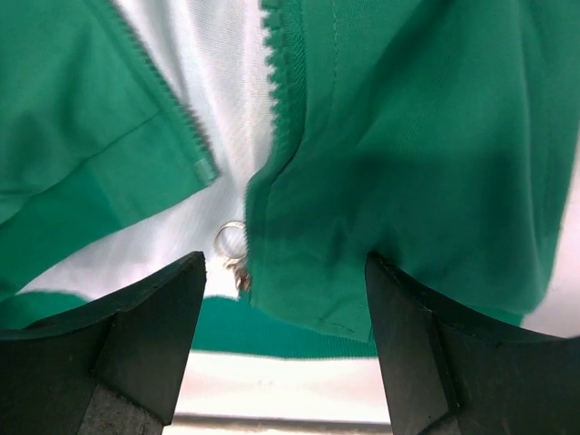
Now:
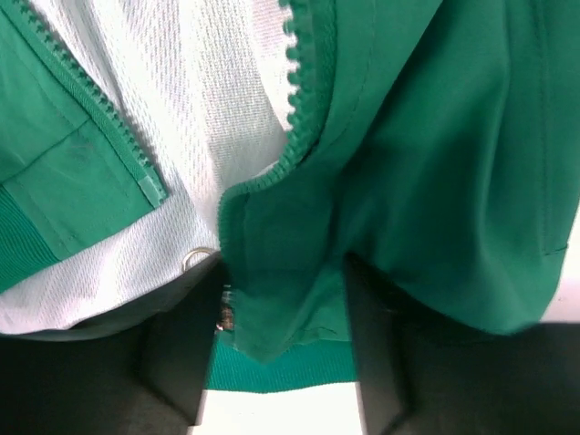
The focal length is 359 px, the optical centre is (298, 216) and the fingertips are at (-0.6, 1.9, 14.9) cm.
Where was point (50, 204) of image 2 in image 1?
[121, 180]
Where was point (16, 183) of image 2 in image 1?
[96, 161]
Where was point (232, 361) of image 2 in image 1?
[255, 325]
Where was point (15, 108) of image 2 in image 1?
[104, 99]
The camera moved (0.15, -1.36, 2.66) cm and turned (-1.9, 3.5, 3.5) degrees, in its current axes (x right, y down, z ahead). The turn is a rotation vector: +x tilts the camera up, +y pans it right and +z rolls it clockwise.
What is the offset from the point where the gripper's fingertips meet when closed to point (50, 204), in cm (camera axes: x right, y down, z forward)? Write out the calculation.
In image 1: (121, 180)
Lens distortion: small
With the camera's turn undone = (121, 180) rotated by (1.9, -3.5, -3.5) degrees = (90, 179)
Parallax in x = 90 - 50 = 40 px
Pixels from centre = 90 - 298 = -208 px
Depth = (focal length * move right - pixels from centre * move ahead) / parallax = (359 * 0.15 - (-208) * 2.66) / 40 = (53.85 - (-553.28)) / 40 = 607.13 / 40 = 15.2 cm
Right of the camera = (x - centre x) * depth / focal length = (50 - 298) * 15.2 / 359 = -10.5 cm
Down from the camera = (y - centre y) * depth / focal length = (204 - 216) * 15.2 / 359 = -0.5 cm
From the fingertips = (right, down, depth) - fingertips = (-10.5, -0.5, 15.2) - (-0.6, 1.9, 14.9) = (-9.9, -2.4, 0.3) cm
If I closed now, would that point be between the fingertips? no
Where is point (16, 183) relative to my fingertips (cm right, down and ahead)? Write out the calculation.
In image 1: (96, 161)
Lens distortion: small
With the camera's turn undone = (96, 161) rotated by (1.9, -3.5, -3.5) degrees = (61, 160)
Parallax in x = 61 - 16 = 45 px
Pixels from centre = 61 - 298 = -237 px
Depth = (focal length * move right - pixels from centre * move ahead) / parallax = (359 * 0.15 - (-237) * 2.66) / 45 = (53.85 - (-630.42)) / 45 = 684.27 / 45 = 15.2 cm
Right of the camera ≈ -12.1 cm
Down from the camera ≈ -1.4 cm
From the fingertips = (right, down, depth) - fingertips = (-12.1, -1.4, 15.2) - (-0.6, 1.9, 14.9) = (-11.5, -3.3, 0.3) cm
If I closed now, would that point be between the fingertips? no
